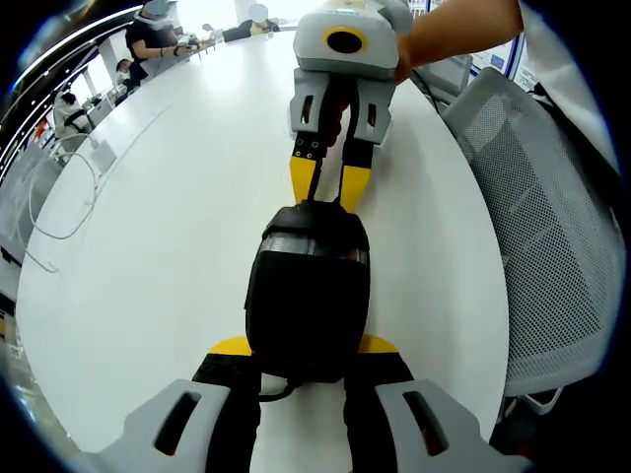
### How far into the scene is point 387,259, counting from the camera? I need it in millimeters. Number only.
161

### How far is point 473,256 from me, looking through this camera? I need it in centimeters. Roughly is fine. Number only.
16

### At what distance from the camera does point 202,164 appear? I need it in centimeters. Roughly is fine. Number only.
22

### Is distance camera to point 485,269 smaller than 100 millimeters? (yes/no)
No.

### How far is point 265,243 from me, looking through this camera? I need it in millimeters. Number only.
65

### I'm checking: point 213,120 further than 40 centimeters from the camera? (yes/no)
No.

